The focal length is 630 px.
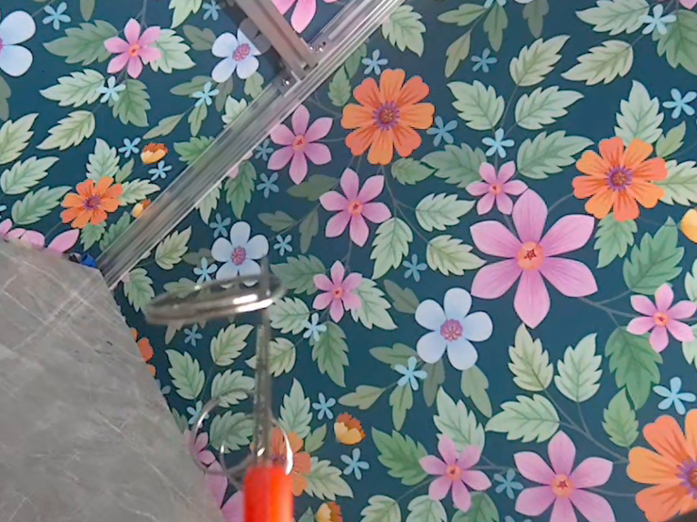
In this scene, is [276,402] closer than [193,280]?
Yes

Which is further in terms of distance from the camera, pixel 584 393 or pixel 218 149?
pixel 218 149

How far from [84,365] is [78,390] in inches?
1.76

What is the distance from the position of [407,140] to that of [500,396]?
31.2 cm

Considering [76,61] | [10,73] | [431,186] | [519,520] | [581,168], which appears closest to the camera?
[10,73]

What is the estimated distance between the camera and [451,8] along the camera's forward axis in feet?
2.738

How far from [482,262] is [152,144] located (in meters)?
0.437

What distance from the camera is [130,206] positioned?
86.8 centimetres

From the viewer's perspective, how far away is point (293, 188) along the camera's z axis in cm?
86.1

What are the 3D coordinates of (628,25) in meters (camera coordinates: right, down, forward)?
(0.304, -0.243, 0.757)

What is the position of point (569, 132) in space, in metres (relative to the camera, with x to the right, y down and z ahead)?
(0.241, -0.134, 0.755)

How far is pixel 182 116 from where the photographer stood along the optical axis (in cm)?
80.4

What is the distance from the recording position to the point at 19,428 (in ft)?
1.770

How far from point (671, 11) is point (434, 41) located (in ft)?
0.844

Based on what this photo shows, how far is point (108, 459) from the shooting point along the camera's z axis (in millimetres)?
618

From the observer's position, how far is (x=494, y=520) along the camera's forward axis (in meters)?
0.706

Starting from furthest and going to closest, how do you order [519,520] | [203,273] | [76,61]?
1. [203,273]
2. [519,520]
3. [76,61]

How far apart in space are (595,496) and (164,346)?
0.564 metres

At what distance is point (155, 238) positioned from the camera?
903 millimetres

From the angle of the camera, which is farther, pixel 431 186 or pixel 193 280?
pixel 193 280

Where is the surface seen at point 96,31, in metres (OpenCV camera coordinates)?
(-0.267, -0.224, 0.640)

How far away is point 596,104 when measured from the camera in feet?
2.464

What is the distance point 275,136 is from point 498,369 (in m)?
0.417
